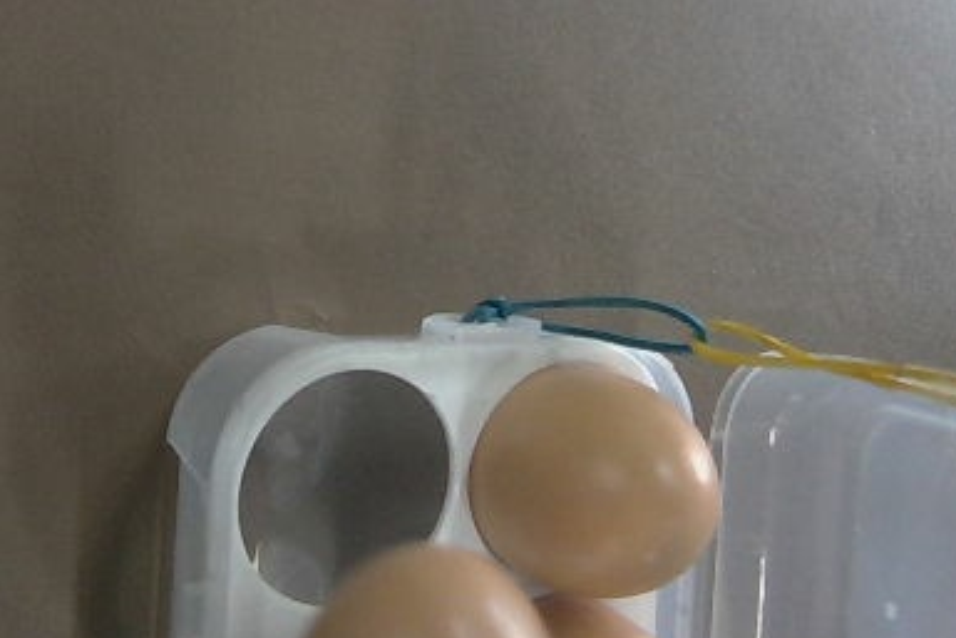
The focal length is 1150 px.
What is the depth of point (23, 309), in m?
0.20
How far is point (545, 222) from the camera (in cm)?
26.1
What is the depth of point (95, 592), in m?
0.21
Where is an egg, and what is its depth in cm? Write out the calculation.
Pixel: (592, 480)
Endpoints: (482, 429), (708, 542)
Apparent span = √((708 - 482)² + (542 - 429)²) = 253 px
Actual span ≈ 4.6 cm
Depth = focal length × actual span / apparent span = 1150 × 4.6 / 253 = 20.9 cm
